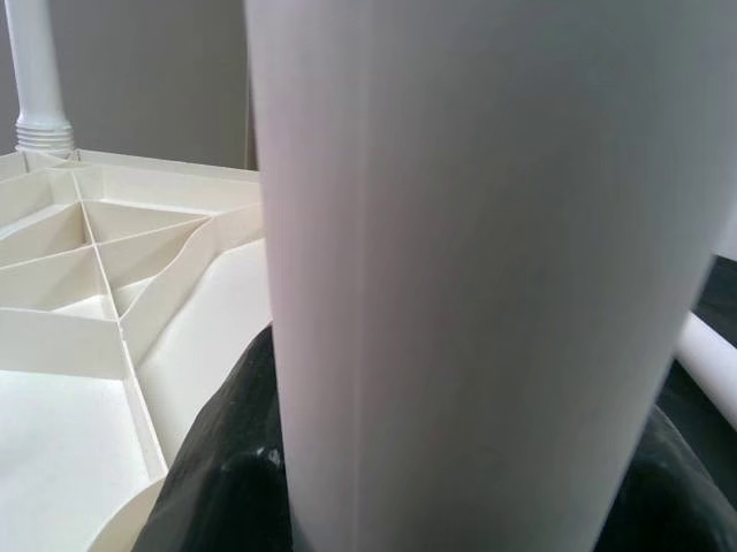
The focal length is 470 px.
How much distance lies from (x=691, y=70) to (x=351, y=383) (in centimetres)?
4.5

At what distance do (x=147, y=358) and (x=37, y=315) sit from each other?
0.178ft

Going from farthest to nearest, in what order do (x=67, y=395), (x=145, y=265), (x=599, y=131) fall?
1. (x=145, y=265)
2. (x=67, y=395)
3. (x=599, y=131)

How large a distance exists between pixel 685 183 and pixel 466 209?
0.022 m

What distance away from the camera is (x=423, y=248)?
0.046 meters

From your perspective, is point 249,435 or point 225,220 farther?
point 225,220

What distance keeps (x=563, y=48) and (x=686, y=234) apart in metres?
0.024

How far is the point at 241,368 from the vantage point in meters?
0.071

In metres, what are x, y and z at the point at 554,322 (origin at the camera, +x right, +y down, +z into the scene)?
(0.020, 0.006, 0.049)

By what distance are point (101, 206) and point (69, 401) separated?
173 mm

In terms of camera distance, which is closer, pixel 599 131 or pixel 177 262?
pixel 599 131

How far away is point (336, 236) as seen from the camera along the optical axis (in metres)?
0.048

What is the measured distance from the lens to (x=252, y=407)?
0.063 meters

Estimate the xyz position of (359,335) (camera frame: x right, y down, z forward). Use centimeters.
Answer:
(-0.1, 0.7, 5.1)

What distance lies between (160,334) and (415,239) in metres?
0.254

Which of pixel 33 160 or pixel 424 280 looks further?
pixel 33 160

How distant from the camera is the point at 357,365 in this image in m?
0.053

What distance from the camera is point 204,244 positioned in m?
0.339

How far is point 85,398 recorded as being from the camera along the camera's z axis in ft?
0.700

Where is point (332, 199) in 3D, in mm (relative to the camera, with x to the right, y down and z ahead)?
(-3, -7, 47)

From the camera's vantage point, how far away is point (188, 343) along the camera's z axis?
26.3cm

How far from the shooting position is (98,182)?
37.2 centimetres

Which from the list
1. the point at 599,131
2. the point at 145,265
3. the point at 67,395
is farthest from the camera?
the point at 145,265
